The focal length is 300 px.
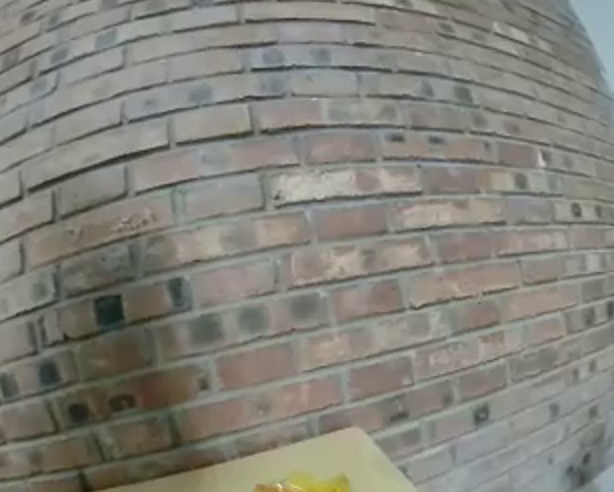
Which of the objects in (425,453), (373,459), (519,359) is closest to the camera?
(373,459)

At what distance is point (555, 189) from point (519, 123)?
0.516 ft

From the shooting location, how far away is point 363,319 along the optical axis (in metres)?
0.421

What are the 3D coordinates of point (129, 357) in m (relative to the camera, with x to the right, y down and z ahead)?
(-0.247, 0.134, 0.369)

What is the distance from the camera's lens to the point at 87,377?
354 mm

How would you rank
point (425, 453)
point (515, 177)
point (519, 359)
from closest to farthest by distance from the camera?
1. point (425, 453)
2. point (519, 359)
3. point (515, 177)

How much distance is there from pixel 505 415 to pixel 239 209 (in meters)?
0.569

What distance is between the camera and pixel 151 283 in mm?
396

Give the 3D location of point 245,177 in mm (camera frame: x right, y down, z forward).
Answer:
(-87, -99, 447)

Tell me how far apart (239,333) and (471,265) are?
15.11 inches

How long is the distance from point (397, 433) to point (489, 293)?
28.8 centimetres

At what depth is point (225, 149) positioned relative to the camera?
0.453m

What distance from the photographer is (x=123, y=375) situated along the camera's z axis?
362 mm

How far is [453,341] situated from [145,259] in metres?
0.474

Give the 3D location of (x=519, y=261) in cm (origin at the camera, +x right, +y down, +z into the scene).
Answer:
(38.6, 0.5, 48.6)

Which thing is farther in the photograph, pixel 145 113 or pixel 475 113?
pixel 475 113

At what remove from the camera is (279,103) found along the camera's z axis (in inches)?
18.95

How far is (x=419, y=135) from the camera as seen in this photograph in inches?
19.94

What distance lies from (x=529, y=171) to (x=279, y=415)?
2.128ft

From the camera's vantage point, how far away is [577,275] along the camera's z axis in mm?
508

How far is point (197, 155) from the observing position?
17.54 inches

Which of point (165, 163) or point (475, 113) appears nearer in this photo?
point (165, 163)

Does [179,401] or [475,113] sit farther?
[475,113]
